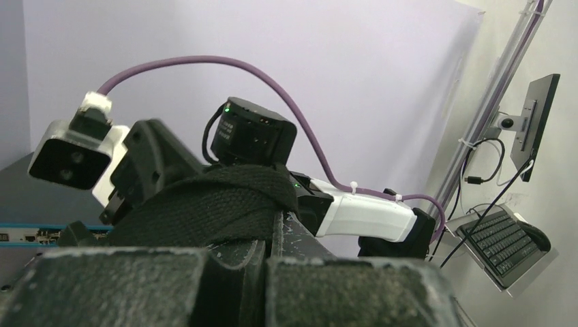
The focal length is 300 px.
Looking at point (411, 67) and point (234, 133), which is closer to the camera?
point (234, 133)

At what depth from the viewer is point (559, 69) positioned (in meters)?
0.872

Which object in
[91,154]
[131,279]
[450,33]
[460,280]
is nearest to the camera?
[131,279]

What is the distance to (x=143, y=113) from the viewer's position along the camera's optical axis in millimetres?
697

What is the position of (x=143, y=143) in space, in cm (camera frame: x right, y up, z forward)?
(-8.9, 1.4, 18.1)

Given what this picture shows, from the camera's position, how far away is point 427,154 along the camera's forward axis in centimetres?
86.5

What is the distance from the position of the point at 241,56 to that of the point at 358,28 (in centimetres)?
29.5

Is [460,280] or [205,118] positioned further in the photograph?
[460,280]

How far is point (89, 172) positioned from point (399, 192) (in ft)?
2.758

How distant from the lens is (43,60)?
616 mm

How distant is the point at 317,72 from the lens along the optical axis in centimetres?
73.6

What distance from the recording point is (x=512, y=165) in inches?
32.36

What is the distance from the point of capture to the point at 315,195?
31.3cm

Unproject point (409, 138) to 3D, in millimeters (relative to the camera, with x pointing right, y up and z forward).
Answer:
(348, 76, 838)

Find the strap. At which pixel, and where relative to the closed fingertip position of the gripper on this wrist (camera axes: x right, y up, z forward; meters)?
(204,204), offset (-0.023, 0.004, -0.048)

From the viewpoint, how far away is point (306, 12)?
0.686m

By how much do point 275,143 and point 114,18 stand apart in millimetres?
577

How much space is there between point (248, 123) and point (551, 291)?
1.620 metres
